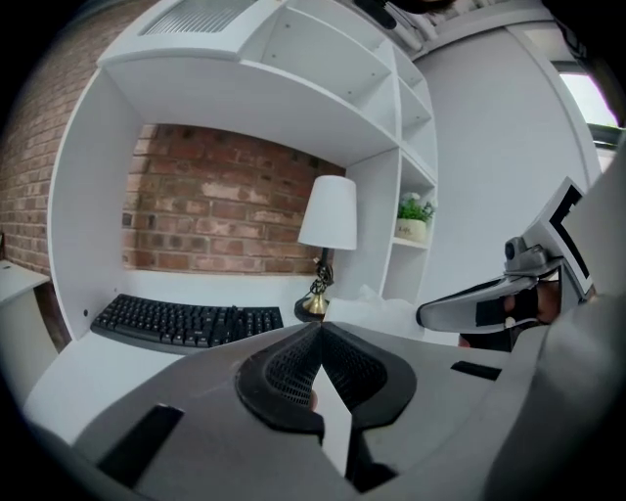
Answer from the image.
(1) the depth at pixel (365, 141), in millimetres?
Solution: Approx. 332 millimetres.
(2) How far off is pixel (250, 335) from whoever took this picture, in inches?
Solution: Approx. 9.6 inches.
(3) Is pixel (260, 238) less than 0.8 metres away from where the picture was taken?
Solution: Yes.
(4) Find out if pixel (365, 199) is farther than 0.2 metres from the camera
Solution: Yes.
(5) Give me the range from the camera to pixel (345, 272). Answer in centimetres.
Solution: Approx. 48.1 centimetres.
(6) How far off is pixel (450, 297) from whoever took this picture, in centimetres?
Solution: Approx. 10.2 centimetres.
